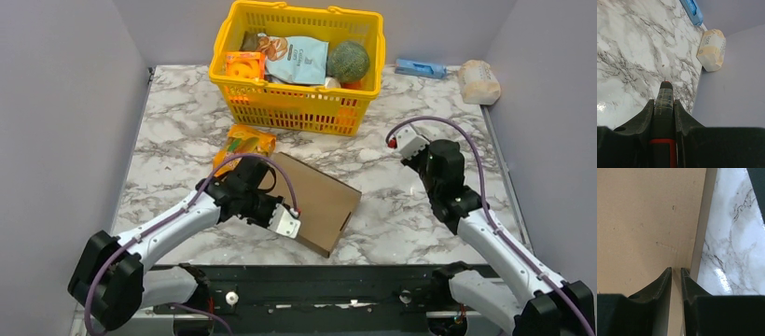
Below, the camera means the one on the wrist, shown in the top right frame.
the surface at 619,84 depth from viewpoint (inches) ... 10.9
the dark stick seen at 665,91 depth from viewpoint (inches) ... 5.8
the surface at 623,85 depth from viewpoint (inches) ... 11.2
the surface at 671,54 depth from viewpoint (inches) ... 16.1
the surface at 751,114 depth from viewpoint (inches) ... 15.9
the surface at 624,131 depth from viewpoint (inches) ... 3.0
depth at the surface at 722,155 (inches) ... 1.5
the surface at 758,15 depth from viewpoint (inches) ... 19.9
